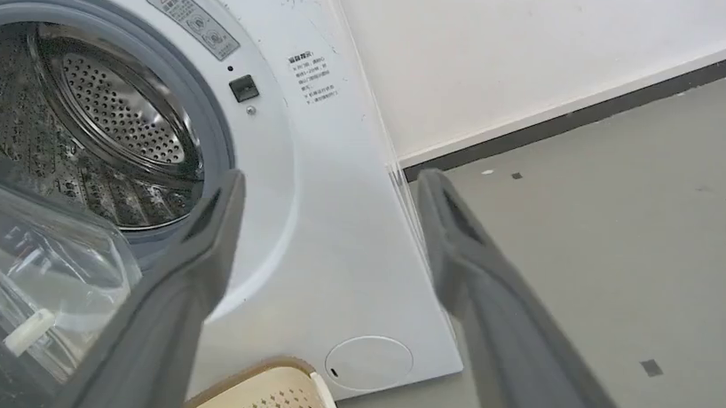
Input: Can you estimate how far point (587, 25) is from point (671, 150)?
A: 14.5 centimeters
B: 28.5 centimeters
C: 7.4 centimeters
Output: B
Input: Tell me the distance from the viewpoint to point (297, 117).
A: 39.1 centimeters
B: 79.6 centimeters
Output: A
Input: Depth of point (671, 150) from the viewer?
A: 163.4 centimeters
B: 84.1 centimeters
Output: B
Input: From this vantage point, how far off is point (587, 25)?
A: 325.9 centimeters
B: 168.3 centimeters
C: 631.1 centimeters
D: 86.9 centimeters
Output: D
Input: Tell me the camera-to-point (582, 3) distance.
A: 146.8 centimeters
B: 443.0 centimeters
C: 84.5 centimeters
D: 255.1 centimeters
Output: C
